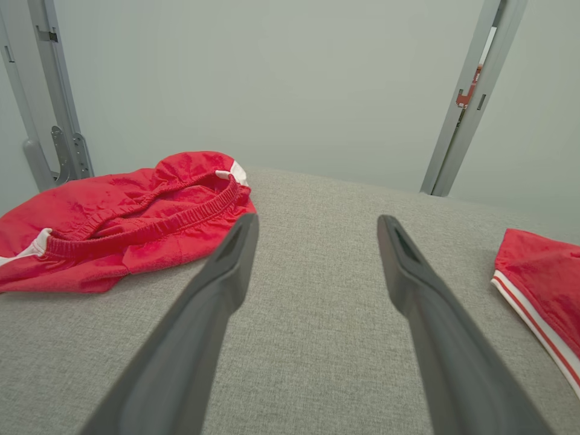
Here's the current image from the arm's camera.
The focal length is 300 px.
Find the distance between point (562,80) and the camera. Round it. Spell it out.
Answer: fifty-six centimetres
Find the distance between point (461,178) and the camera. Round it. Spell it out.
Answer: seventy-two centimetres
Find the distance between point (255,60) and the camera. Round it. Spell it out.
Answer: sixty-seven centimetres
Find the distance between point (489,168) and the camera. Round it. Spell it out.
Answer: sixty-nine centimetres
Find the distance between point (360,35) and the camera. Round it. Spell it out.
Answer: sixty centimetres
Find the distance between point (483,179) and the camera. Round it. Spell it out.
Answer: seventy-one centimetres
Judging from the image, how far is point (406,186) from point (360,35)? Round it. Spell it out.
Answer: thirty-eight centimetres
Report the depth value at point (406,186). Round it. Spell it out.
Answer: seventy-six centimetres
